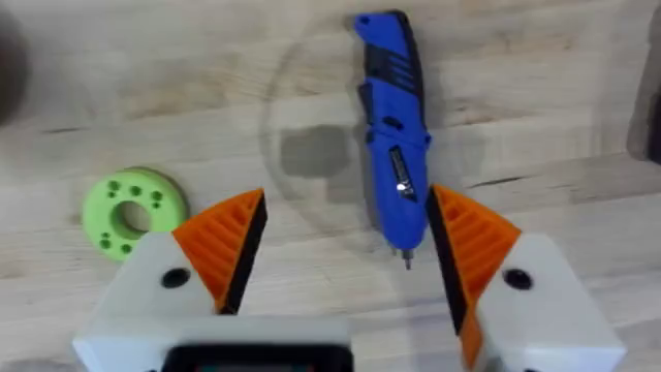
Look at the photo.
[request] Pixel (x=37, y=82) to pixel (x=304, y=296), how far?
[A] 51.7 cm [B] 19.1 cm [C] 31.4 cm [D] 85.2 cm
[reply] C
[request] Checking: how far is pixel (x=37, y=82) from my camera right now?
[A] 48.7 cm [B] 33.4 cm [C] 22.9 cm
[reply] B
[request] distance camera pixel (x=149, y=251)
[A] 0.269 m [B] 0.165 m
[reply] B
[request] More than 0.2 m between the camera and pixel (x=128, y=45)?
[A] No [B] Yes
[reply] B
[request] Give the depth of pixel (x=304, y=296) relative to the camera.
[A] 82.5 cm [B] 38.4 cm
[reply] B
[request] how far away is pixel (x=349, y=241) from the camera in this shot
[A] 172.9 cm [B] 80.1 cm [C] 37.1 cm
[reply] C
